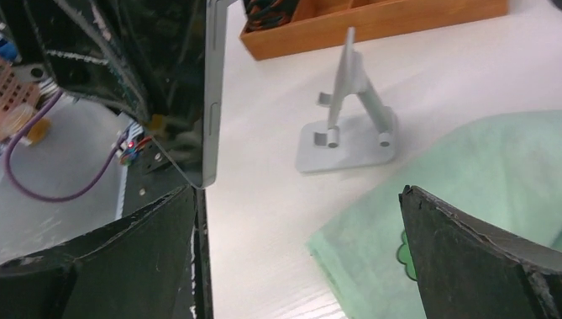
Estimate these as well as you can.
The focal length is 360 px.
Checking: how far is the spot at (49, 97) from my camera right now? 917 millimeters
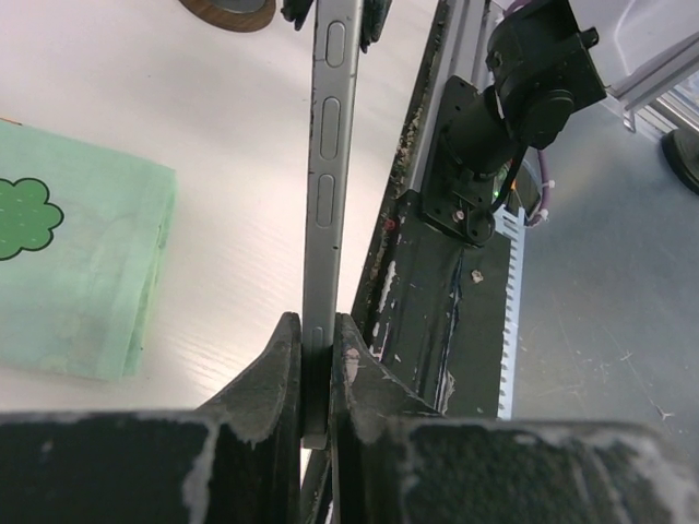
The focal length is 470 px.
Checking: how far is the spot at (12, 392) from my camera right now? 222 millimeters
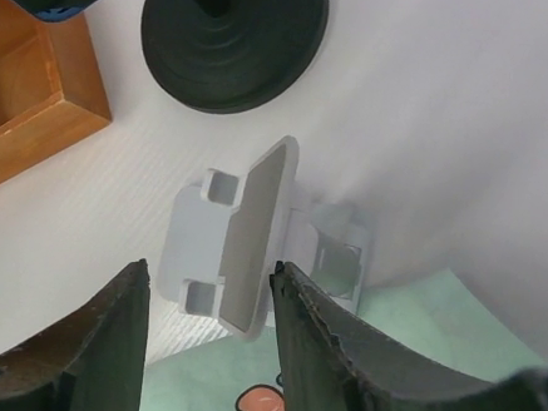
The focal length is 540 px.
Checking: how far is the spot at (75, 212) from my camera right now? 333 millimeters
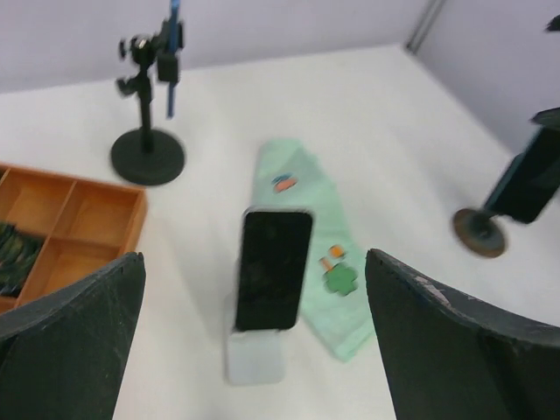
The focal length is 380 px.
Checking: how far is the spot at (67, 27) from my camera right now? 570 millimeters
